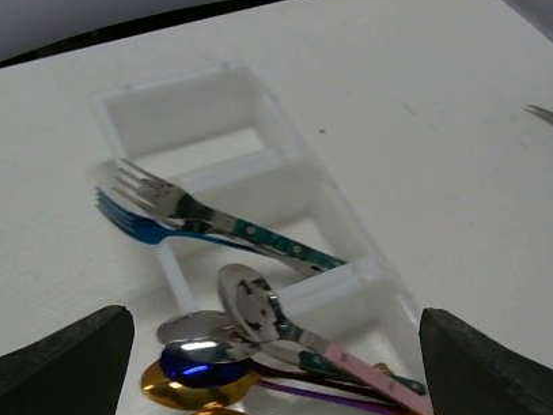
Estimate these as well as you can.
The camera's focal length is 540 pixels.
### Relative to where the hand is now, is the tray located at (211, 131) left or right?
Left.

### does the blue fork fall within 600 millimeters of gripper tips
Yes.

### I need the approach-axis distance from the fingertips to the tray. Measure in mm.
About 354 millimeters.

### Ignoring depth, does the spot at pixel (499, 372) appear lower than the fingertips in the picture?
Yes.

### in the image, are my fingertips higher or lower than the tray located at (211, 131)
Lower.

